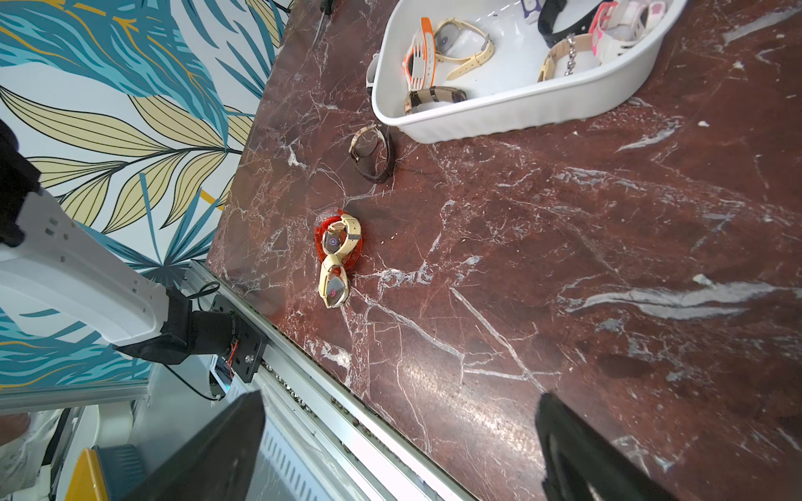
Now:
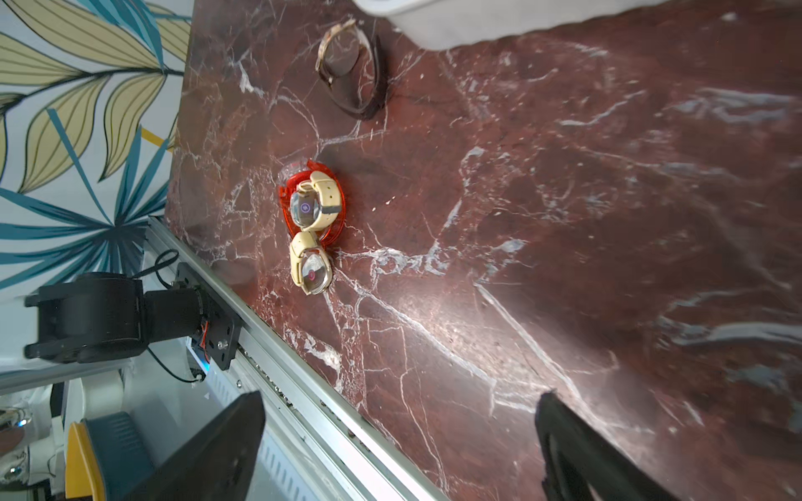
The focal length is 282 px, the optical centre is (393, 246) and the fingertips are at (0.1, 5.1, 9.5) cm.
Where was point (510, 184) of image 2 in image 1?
[470, 221]
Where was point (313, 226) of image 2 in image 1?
[339, 251]
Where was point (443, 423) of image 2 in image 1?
[427, 395]
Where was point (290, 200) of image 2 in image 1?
[322, 236]
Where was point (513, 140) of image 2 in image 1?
[472, 195]
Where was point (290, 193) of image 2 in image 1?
[322, 231]
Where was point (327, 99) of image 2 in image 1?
[354, 170]
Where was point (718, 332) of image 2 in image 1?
[588, 302]
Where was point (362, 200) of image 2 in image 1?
[374, 236]
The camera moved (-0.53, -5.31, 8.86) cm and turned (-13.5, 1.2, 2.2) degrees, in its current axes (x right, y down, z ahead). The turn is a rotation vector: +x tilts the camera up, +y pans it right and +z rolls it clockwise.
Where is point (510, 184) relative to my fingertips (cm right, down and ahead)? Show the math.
Match in image 1: (470, 221)
Lens distortion: small
With the camera's turn undone = (470, 221) rotated by (13.5, -1.2, -2.2) degrees = (465, 149)
Disparity in x = 465 - 510 = -45 px
Pixels from centre = 465 - 393 = 72 px
Depth = (focal length * move right - pixels from centre * move ahead) / disparity = (282 * (-0.53) - 72 * 8.86) / (-45) = (-149.46 - 637.92) / (-45) = -787.38 / (-45) = 17.5 cm
Right of the camera: about 7.2 cm
Down from the camera: about -3.6 cm
From the fingertips = (right, down, depth) - fingertips = (7.2, -3.6, 17.5) - (0.1, 5.1, 9.5) = (7.1, -8.7, 8.0) cm
Is that point where the fingertips would close? no
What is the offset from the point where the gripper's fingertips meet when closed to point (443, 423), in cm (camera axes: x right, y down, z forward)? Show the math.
Match in image 1: (427, 395)
Lens distortion: small
With the camera's turn undone = (427, 395) rotated by (13.5, -1.2, -2.2) degrees = (422, 317)
Disparity in y = 317 - 423 = -106 px
Pixels from centre = 317 - 246 = 71 px
Depth = (focal length * move down - pixels from centre * move ahead) / disparity = (282 * (-5.31) - 71 * 8.86) / (-106) = (-1497.42 - 629.06) / (-106) = -2126.48 / (-106) = 20.1 cm
Right of the camera: about 3.6 cm
Down from the camera: about 11.8 cm
From the fingertips = (right, down, depth) - fingertips = (3.6, 11.8, 20.1) - (0.1, 5.1, 9.5) = (3.5, 6.7, 10.6) cm
Is that point where the fingertips would close? no
